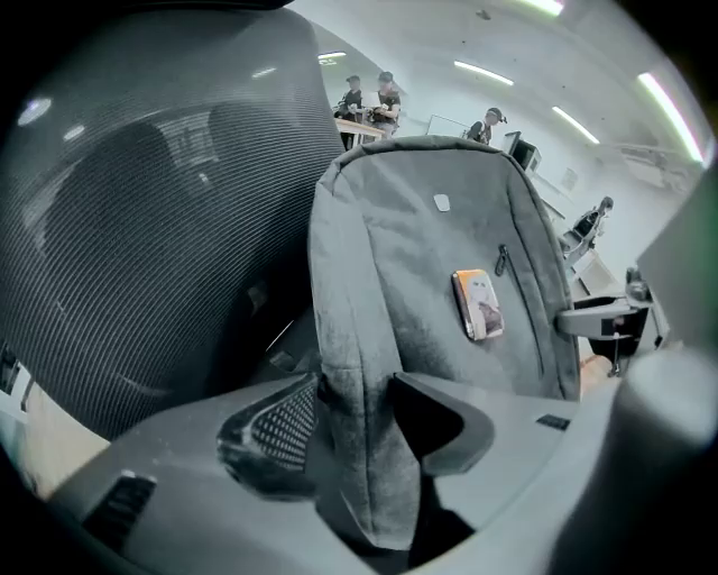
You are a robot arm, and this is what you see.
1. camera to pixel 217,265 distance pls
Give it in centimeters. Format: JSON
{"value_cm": 13.5}
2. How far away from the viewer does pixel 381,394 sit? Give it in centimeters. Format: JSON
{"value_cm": 10.0}
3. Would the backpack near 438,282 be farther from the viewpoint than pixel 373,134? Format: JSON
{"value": false}
